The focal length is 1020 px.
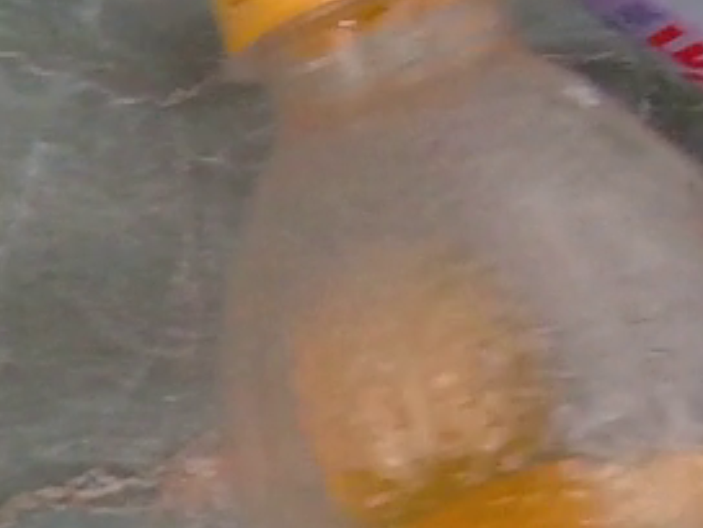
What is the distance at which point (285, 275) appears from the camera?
3.83 inches

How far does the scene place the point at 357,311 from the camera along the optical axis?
9.1 cm

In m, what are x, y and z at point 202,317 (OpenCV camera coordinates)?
(-0.019, 0.007, 0.134)

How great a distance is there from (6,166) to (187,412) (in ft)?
0.123

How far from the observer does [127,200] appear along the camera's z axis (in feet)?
0.435

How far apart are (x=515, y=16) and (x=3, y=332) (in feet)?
0.271

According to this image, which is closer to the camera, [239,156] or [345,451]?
[345,451]

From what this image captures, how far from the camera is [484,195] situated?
0.303 ft

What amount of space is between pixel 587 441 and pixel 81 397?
7.0cm

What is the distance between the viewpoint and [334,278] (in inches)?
3.66

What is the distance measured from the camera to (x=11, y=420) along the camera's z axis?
4.99 inches

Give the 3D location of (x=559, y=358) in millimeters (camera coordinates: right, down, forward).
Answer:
(18, 8, 89)

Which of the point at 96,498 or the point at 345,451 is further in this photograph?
the point at 96,498

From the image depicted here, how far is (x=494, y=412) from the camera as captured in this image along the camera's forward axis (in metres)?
0.087

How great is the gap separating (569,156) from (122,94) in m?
0.063

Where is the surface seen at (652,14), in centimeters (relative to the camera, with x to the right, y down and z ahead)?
(3.7, -3.0, 12.6)

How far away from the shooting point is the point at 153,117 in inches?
5.29

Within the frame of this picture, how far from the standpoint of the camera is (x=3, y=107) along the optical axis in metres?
0.129

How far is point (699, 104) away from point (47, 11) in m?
0.095
